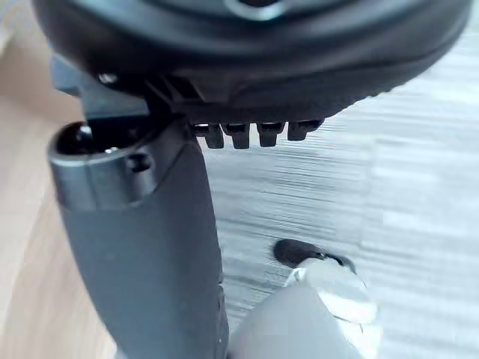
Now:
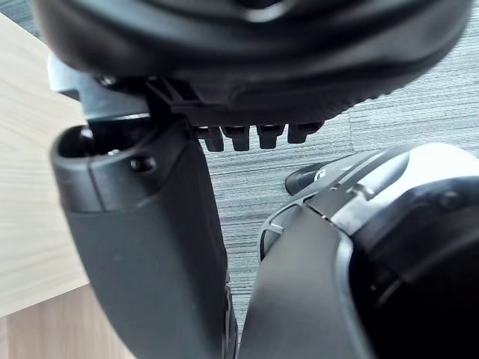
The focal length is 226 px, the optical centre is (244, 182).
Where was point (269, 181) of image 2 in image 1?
[268, 253]
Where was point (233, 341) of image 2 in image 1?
on the gripper
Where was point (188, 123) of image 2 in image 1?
on the gripper
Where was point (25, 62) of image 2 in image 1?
hidden
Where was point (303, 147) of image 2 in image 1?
[313, 236]
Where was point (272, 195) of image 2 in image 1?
[265, 268]
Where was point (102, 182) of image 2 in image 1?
moved
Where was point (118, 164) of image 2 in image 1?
on the gripper
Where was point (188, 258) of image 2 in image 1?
on the gripper
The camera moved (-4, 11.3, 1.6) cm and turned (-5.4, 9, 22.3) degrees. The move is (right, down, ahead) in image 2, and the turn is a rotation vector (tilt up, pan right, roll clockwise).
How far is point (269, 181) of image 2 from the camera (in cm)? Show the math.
Match in image 1: (268, 253)
Lens distortion: small
With the camera's turn undone = (268, 253) rotated by (5.4, -9, -22.3) degrees = (253, 223)
Shift in y = 223 - 181 = 42 px
Pixels from centre = 223 - 182 = 41 px
Depth = (focal length · move down - pixels from centre · move ahead) / shift = (226 · 11.3 - 41 · 1.6) / 42 = (2553.8 - 65.6) / 42 = 2488.2 / 42 = 59.2 cm
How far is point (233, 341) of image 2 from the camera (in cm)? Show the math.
Match in image 1: it moves with the camera, so can't triangulate
Depth by eye ≈ 8.3 cm
